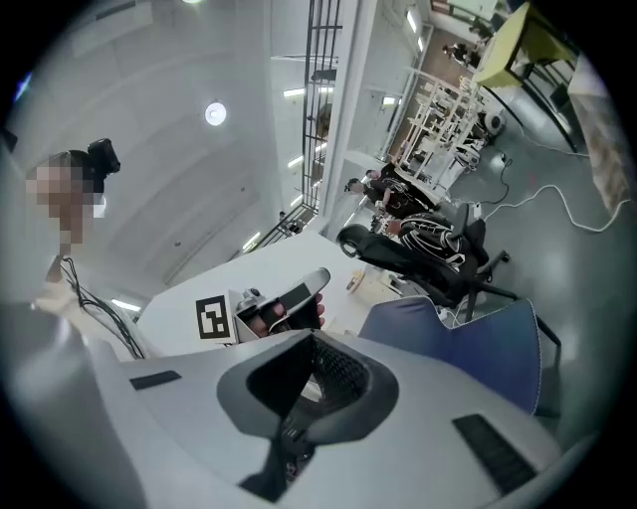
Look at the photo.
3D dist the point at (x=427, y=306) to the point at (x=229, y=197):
5.44m.
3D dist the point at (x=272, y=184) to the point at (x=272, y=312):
5.93m.
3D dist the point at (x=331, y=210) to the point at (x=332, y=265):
2.57m.
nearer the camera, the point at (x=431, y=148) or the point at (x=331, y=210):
The point at (x=431, y=148).
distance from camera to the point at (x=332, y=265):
2.61m.
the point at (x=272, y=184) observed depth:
5.19m.
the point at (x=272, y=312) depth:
0.18m.
